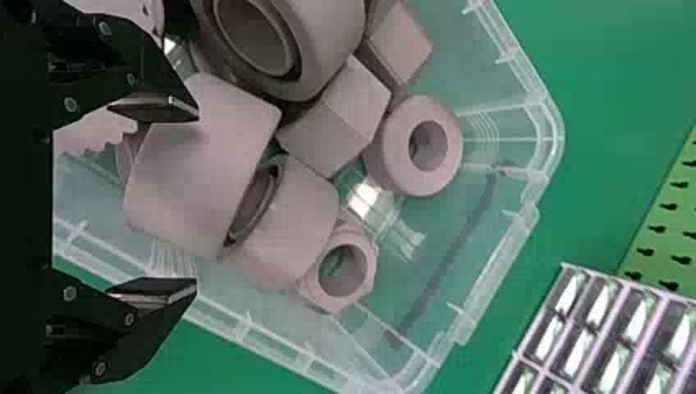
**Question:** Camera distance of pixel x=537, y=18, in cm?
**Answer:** Pixel x=537, y=18 sits 48.4 centimetres from the camera.

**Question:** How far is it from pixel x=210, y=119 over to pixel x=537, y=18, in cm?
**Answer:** The real-world distance between pixel x=210, y=119 and pixel x=537, y=18 is approximately 49.2 centimetres.

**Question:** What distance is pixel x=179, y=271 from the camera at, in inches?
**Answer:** The range from the camera to pixel x=179, y=271 is 7.5 inches.

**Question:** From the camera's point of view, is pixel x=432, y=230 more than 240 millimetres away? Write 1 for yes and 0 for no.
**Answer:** 1

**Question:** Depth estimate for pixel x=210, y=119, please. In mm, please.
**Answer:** Pixel x=210, y=119 has a depth from the camera of 186 millimetres.

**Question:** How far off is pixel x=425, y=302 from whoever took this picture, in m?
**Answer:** The estimated depth of pixel x=425, y=302 from the camera is 0.307 metres.

